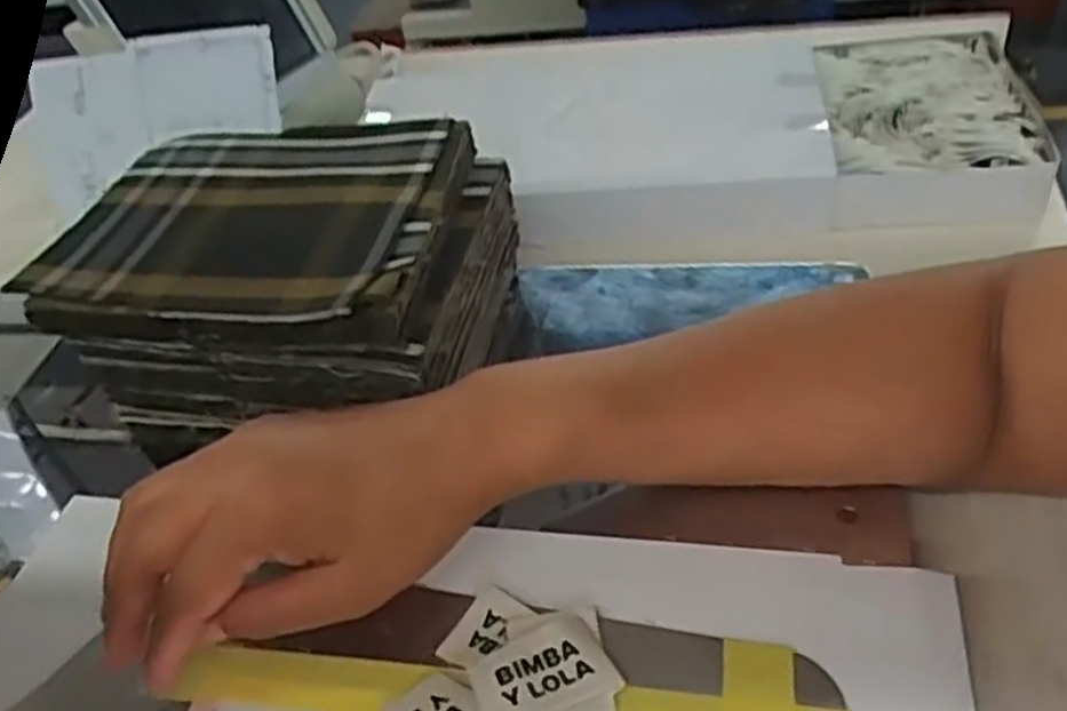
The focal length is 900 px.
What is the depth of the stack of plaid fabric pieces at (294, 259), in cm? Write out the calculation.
Edges: (27, 318), (519, 224)
Actual size ≈ 24.3 cm
Apparent size = √((519 − 27)² + (318 − 224)²) = 501 px
Depth = focal length × actual size / apparent size = 900 × 24.3 / 501 = 43.7 cm
